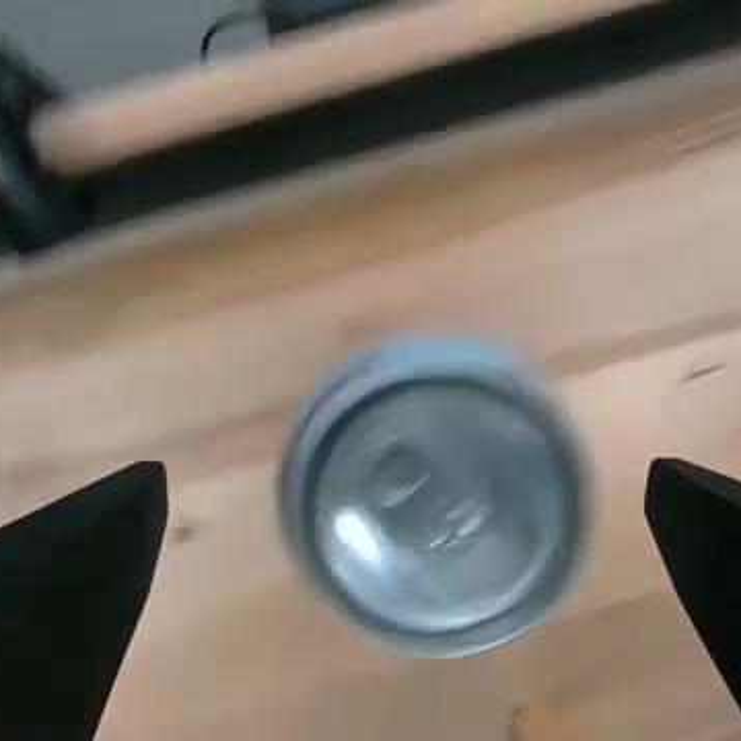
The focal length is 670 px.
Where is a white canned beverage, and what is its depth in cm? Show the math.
Position in the image: (433, 482)
Opposite edges: (364, 352), (503, 642)
Size in the image = sqrt((503 - 364)^2 + (642 - 352)^2) = 322 px
Actual size: about 6.2 cm
Distance from the camera = focal length * actual size / size in the image = 670 * 6.2 / 322 = 12.9 cm
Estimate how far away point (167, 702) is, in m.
0.249
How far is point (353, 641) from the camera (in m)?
0.248
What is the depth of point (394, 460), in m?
0.122
